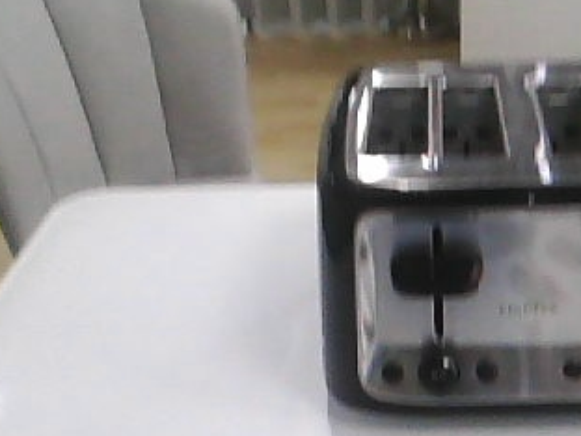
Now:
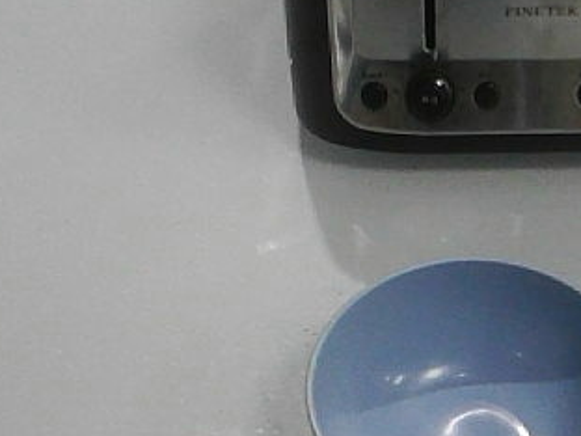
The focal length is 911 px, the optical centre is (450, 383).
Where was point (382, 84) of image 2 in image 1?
[399, 365]
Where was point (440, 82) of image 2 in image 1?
[446, 363]
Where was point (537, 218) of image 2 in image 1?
out of view
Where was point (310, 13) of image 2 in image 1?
[341, 311]
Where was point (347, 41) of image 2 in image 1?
[371, 332]
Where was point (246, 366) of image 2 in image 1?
out of view
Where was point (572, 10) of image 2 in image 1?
[553, 308]
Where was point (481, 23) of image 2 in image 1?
[480, 315]
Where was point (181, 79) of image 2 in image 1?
[229, 362]
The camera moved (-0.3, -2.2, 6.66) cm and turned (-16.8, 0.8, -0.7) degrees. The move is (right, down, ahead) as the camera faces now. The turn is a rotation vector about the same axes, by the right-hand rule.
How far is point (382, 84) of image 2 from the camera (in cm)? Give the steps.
Match in image 1: (399, 365)
Lens distortion: small
With the camera's turn undone = (399, 365) rotated by (16.8, -0.8, 0.7) degrees = (385, 87)
Shift in x = 385 - 382 = 3 px, too small to triangulate
Estimated depth ≈ 48.5 cm
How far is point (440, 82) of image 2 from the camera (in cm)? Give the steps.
Match in image 1: (446, 363)
Lens distortion: small
With the camera's turn undone = (446, 363) rotated by (16.8, -0.8, 0.7) degrees = (435, 86)
Shift in x = 435 - 440 = -5 px, too small to triangulate
Estimated depth ≈ 48.1 cm
